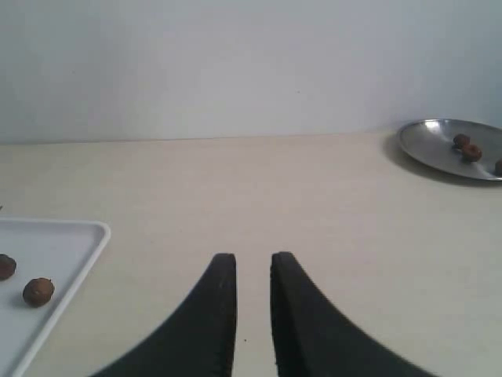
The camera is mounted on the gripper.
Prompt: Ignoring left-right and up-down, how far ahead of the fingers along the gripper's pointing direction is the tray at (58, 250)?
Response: 274 mm

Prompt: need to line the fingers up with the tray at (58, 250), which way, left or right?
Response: Left

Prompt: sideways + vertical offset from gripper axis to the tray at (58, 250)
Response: Left by 209 mm; down by 156 mm

